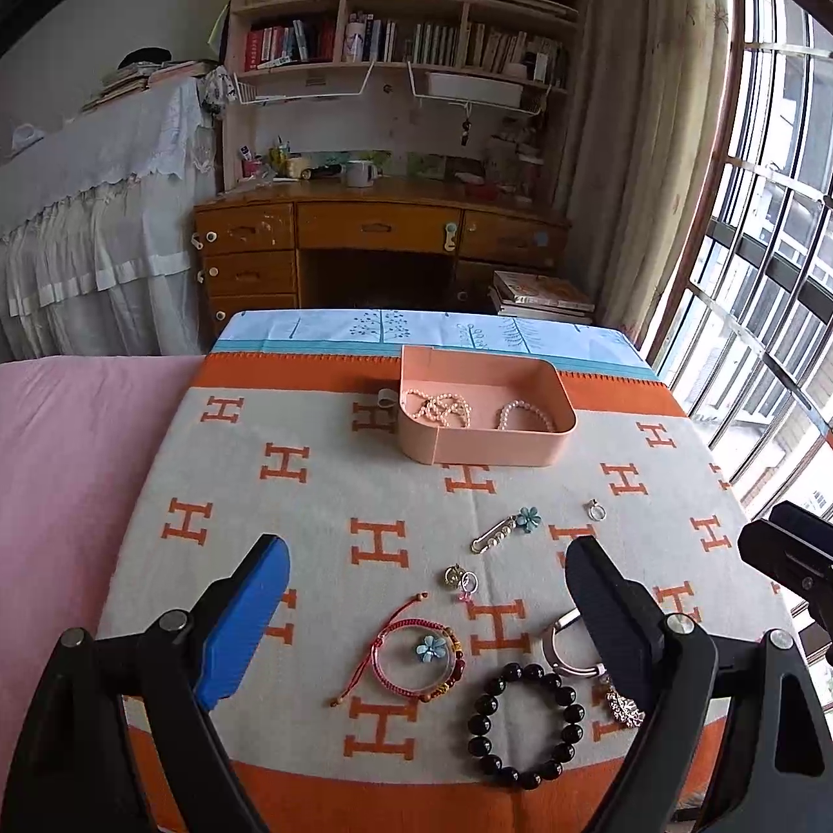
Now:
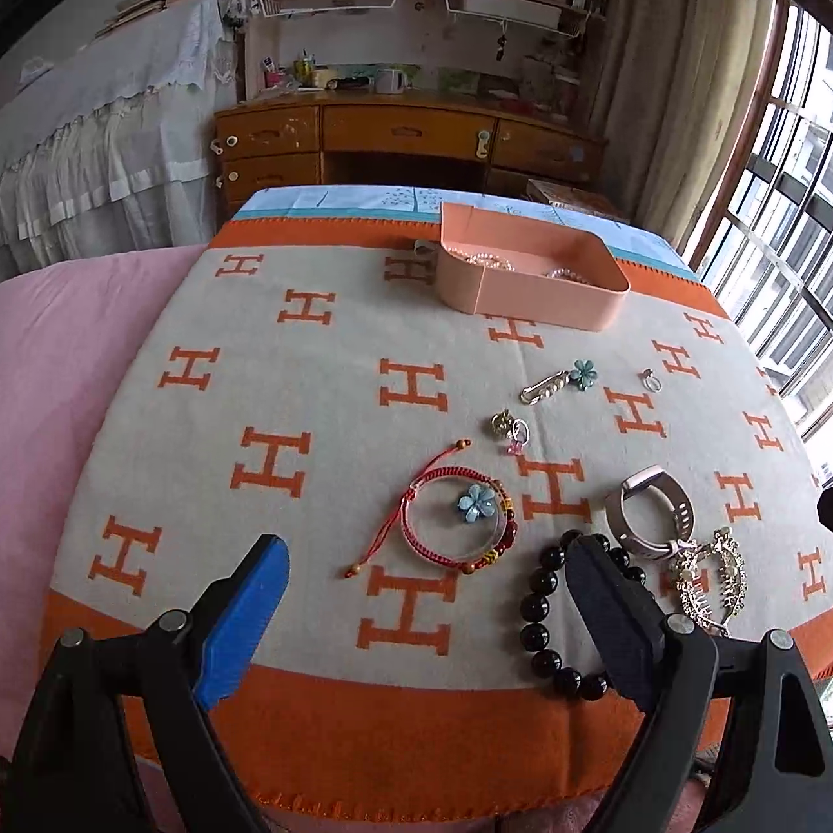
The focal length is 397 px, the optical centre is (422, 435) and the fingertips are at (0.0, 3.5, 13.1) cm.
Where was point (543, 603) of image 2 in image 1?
[485, 722]
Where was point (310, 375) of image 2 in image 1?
[291, 533]
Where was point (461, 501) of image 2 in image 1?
[418, 648]
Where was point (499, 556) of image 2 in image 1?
[450, 688]
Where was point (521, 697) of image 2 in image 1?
[471, 789]
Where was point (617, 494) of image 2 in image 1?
[551, 631]
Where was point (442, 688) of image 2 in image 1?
[410, 783]
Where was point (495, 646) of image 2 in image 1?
[449, 753]
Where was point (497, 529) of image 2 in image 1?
[448, 666]
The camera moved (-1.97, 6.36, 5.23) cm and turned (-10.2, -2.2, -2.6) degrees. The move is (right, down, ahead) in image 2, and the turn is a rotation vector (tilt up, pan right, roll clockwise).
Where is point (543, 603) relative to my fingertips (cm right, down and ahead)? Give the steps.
Same point in image 1: (485, 722)
Lens distortion: large, but it mostly cancels out here
Without the rotation = (485, 722) rotated by (10.2, 2.2, 2.6) degrees = (483, 630)
Shift in x = 483 - 543 = -60 px
Pixels from centre = 483 - 422 = 61 px
Depth = (focal length · move right - pixels from centre · move ahead) / shift = (397 · (-1.97) - 61 · 5.23) / (-60) = (-782.09 - 319.03) / (-60) = -1101.12 / (-60) = 18.4 cm
Right of the camera ≈ 6.2 cm
Down from the camera ≈ 8.6 cm
From the fingertips = (right, down, depth) - fingertips = (6.2, 8.6, 18.4) - (0.0, 3.5, 13.1) = (6.2, 5.1, 5.3) cm
Is that point where the fingertips would close? no
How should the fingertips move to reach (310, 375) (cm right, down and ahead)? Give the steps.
Same point in image 1: (291, 533)
Lens distortion: too large to triangulate
Depth by eye ≈ 26.9 cm
Right of the camera ≈ -7.9 cm
Down from the camera ≈ -4.2 cm
From the fingertips = (right, down, depth) - fingertips = (-7.9, -4.2, 26.9) - (0.0, 3.5, 13.1) = (-7.9, -7.7, 13.8) cm
Is that point where the fingertips would close? no
